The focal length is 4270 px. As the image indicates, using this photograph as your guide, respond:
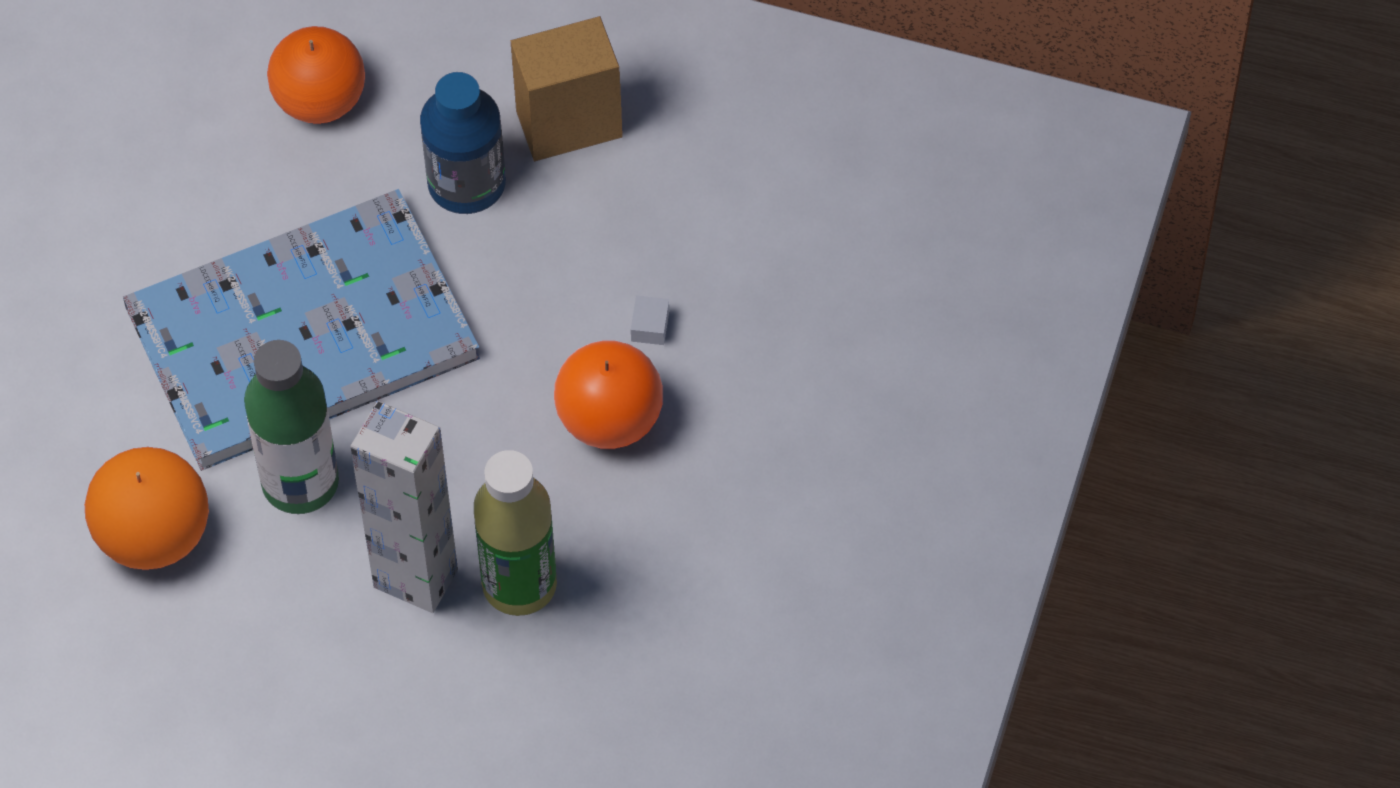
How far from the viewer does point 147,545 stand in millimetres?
2753

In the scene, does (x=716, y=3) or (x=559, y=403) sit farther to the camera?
(x=716, y=3)

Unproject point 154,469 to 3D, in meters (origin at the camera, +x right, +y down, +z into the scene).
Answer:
(-0.352, 0.049, 2.759)

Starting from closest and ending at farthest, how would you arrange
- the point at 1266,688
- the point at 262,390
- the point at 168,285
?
1. the point at 262,390
2. the point at 168,285
3. the point at 1266,688

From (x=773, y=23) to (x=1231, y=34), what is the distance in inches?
15.70

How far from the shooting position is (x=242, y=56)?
3.002 m

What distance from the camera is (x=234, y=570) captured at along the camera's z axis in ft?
9.200

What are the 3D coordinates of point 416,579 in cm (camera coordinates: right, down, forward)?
(-18.3, 11.9, 275.2)

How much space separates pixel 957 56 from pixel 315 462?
561mm

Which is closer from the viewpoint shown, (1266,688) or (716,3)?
(716,3)

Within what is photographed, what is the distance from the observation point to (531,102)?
2.892 m

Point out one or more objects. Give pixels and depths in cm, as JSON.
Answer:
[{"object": "block", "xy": [650, 320], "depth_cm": 287.6}, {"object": "bottle", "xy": [462, 145], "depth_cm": 286.6}]

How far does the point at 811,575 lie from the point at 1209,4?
2.101 feet

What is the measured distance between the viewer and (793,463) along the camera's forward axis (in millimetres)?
2840

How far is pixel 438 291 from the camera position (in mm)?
2888

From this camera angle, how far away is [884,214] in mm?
2935

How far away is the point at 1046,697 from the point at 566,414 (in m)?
0.758

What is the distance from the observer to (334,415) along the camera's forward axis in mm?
2859
